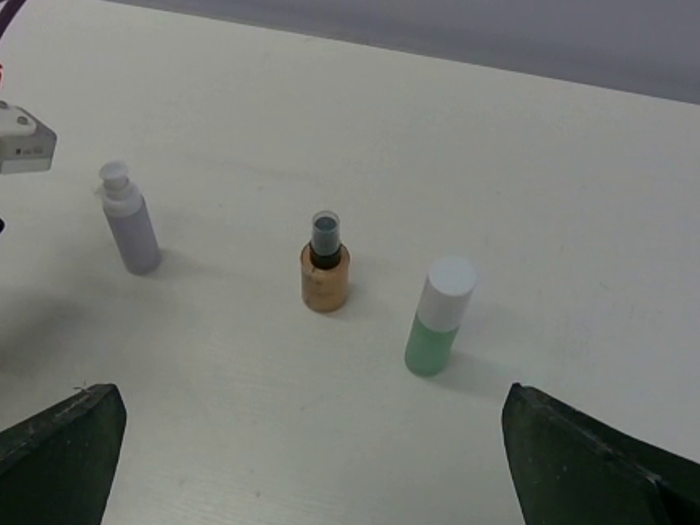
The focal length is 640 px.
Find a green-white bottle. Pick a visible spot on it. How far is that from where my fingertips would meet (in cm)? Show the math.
Where the fingertips would meet: at (308, 398), depth ≈ 14.9 cm
Green-white bottle: at (449, 285), depth ≈ 38.0 cm
Forward = object depth - fingertip depth = 38.0 - 14.9 = 23.1 cm
Right of the fingertips ≈ 8.4 cm
Down from the fingertips ≈ -3.4 cm
Straight-line distance = √(forward² + right² + down²) = √(23.1² + 8.4² + (-3.4)²) = 24.8 cm
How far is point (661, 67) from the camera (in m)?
0.631
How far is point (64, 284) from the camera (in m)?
0.516
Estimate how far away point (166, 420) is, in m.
0.458
